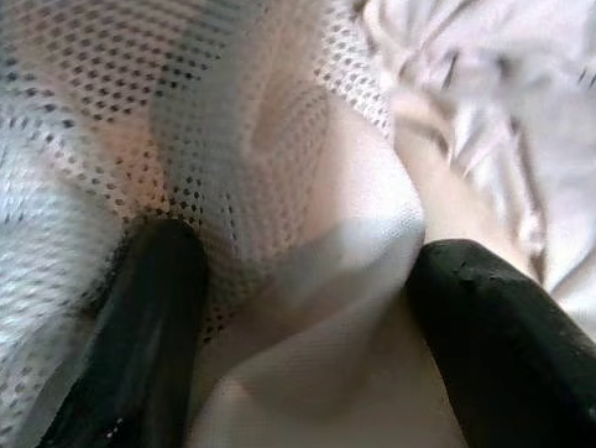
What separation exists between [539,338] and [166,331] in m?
0.048

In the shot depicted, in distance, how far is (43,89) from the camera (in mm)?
89

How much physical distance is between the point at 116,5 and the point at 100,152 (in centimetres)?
2.8

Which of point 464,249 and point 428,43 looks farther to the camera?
point 428,43

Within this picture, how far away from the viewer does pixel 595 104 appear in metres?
0.263

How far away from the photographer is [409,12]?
297 millimetres

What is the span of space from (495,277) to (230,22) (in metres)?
0.066

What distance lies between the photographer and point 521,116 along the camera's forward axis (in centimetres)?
26.5

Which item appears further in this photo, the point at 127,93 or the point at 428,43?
the point at 428,43

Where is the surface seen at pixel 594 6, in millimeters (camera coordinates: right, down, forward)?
(158, -116, 279)

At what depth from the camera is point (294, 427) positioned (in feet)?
0.249

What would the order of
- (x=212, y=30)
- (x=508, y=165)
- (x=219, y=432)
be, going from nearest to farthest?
(x=219, y=432) < (x=212, y=30) < (x=508, y=165)

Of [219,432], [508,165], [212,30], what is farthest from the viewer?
[508,165]

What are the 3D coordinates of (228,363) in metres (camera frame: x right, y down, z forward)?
(-0.012, 0.025, 0.087)

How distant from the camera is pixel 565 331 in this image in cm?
6.5

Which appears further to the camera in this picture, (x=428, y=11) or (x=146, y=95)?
(x=428, y=11)

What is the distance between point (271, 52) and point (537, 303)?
0.206 feet

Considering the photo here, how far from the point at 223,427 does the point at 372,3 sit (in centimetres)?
28.5

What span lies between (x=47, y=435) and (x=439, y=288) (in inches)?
2.39

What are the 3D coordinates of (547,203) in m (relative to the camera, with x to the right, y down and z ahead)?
(0.120, -0.010, 0.249)

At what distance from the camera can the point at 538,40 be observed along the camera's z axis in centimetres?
28.4

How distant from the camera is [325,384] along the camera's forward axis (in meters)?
0.081

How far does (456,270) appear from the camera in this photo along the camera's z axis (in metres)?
0.082
